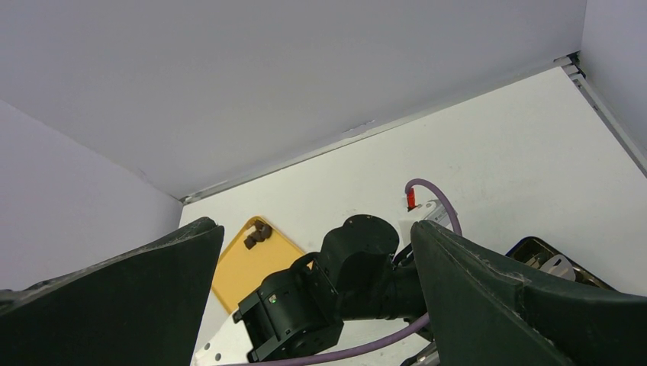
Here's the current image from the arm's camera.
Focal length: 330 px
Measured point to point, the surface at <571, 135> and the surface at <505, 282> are six hundred ninety-nine millimetres apart.
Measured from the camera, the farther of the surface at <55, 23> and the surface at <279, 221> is the surface at <279, 221>.
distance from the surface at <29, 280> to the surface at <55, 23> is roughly five hundred thirty-seven millimetres
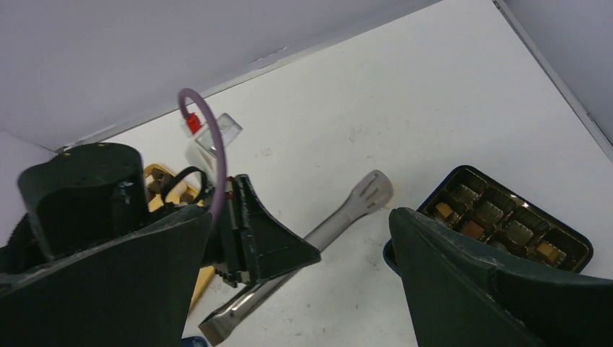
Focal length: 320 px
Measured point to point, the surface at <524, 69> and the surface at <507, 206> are two hundred sixty-six millimetres apart.
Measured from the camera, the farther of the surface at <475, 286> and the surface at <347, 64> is the surface at <347, 64>.
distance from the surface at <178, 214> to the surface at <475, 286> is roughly one hundred seven millimetres
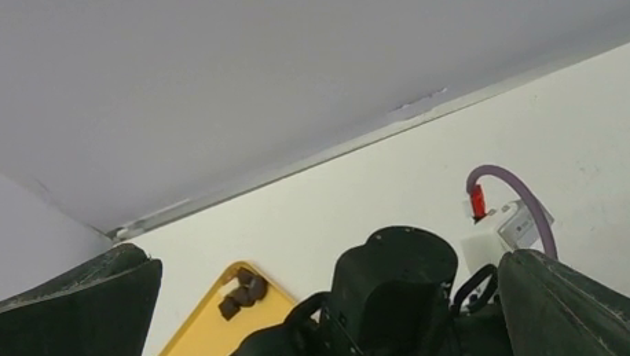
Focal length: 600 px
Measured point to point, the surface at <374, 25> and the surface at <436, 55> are one hundred five millimetres apart.
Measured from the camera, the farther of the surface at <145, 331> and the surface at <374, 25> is the surface at <374, 25>.
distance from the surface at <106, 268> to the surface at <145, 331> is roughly twenty-six millimetres
